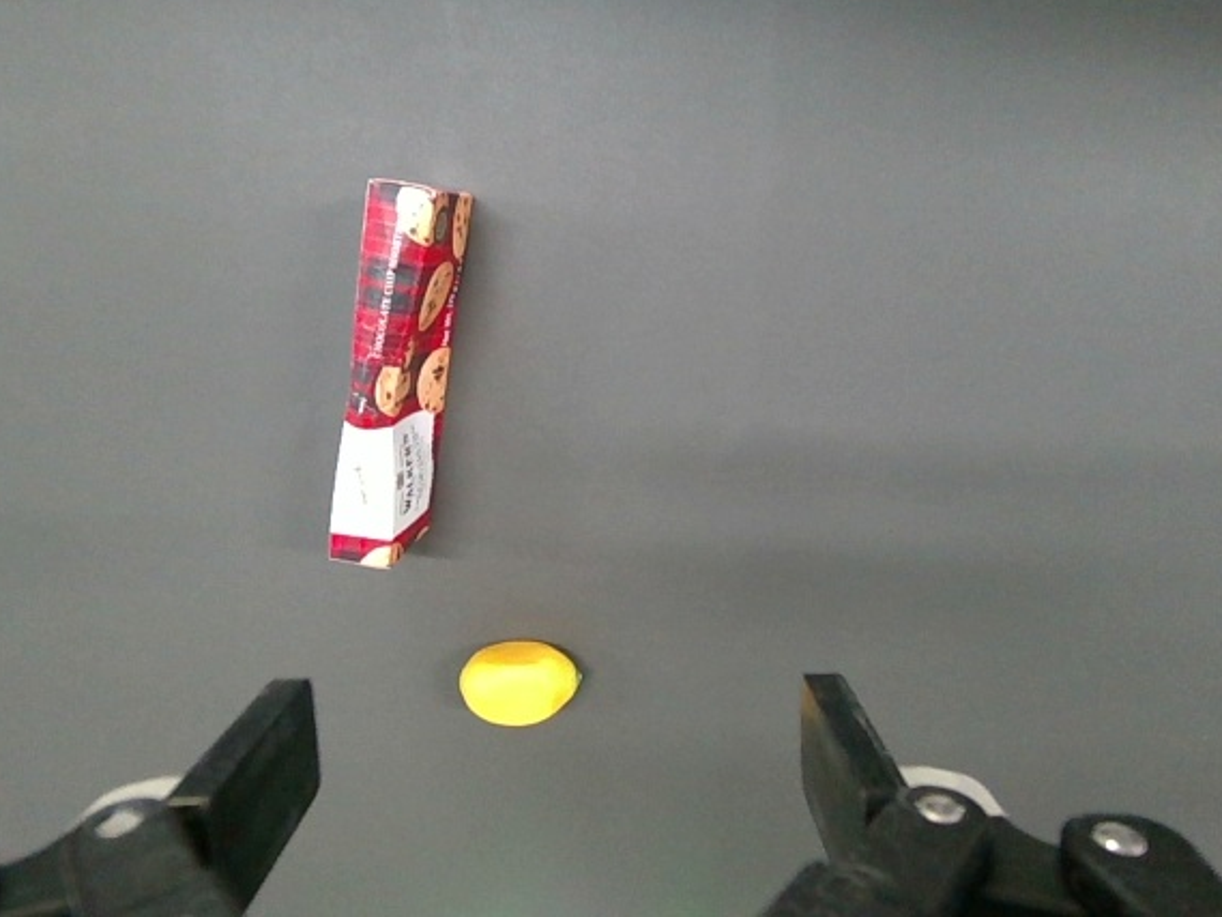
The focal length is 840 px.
Prompt: Can you tell how far the box is from the camera?
A. 22.8 centimeters
B. 46.7 centimeters
C. 15.9 centimeters
D. 32.6 centimeters
Response: B. 46.7 centimeters

Prompt: How long do you think the box is?
A. 22.8 centimeters
B. 38.7 centimeters
C. 13.4 centimeters
Response: A. 22.8 centimeters

